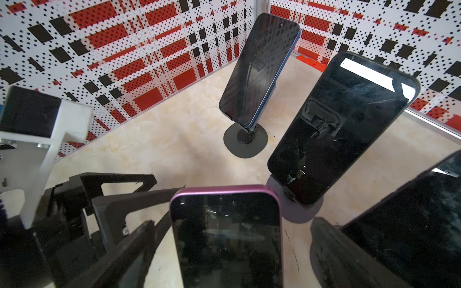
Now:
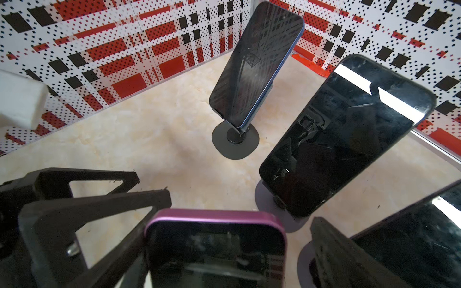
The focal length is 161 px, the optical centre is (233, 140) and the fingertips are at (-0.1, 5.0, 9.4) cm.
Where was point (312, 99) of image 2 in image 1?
[309, 95]
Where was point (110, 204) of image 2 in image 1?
[146, 199]
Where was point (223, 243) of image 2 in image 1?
[230, 210]
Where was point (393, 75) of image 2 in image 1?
[380, 66]
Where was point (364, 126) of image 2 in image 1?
[358, 114]
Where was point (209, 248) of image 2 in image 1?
[219, 216]
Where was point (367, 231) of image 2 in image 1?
[368, 210]
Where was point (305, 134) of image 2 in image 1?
[306, 127]
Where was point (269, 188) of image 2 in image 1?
[279, 181]
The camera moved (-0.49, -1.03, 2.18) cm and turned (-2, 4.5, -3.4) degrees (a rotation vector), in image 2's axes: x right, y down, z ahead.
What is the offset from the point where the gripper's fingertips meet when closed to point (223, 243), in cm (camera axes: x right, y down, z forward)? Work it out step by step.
In image 1: (230, 210)
Lens distortion: small
With the camera's turn undone = (230, 210) rotated by (2, -4.5, 3.4) degrees = (213, 203)
Shift in y = 203 - 243 = -40 px
Pixels from centre = 203 - 140 = 63 px
Depth = (focal length * move down - pixels from centre * move ahead) / shift = (161 * (-1.03) - 63 * 2.18) / (-40) = (-165.83 - 137.34) / (-40) = -303.17 / (-40) = 7.6 cm
Right of the camera ≈ -0.5 cm
Down from the camera ≈ 4.5 cm
From the fingertips = (right, down, depth) - fingertips = (-0.5, 4.5, 7.6) - (-0.1, 5.0, 9.4) = (-0.4, -0.5, -1.8) cm
Between the fingers? maybe
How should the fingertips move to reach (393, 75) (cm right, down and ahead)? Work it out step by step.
In image 1: (380, 66)
Lens distortion: small
With the camera's turn undone = (380, 66) rotated by (2, -4.5, 3.4) degrees = (364, 72)
Shift in x = 364 - 393 = -29 px
Pixels from centre = 364 - 233 = 131 px
Depth = (focal length * move right - pixels from centre * move ahead) / shift = (161 * (-0.49) - 131 * 2.18) / (-29) = (-78.89 - 285.58) / (-29) = -364.47 / (-29) = 12.6 cm
Right of the camera ≈ 12.6 cm
Down from the camera ≈ -4.8 cm
From the fingertips = (right, down, depth) - fingertips = (12.6, -4.8, 12.6) - (-0.1, 5.0, 9.4) = (12.7, -9.8, 3.2) cm
Between the fingers? no
